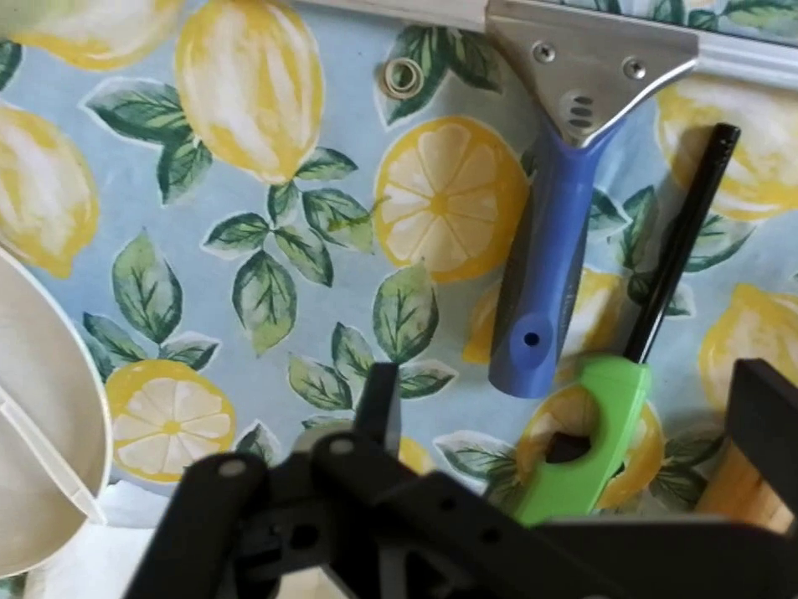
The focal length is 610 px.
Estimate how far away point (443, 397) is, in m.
0.325
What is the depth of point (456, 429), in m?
0.330
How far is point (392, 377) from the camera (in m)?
0.141
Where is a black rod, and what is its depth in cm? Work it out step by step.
Pixel: (689, 220)
Edge pixels: (630, 359), (729, 124)
Size in pixels = sqrt((729 - 630)^2 + (359 - 124)^2) = 255 px
True size ≈ 11.6 cm
Distance = focal length * true size / size in pixels = 610 * 11.6 / 255 = 27.7 cm
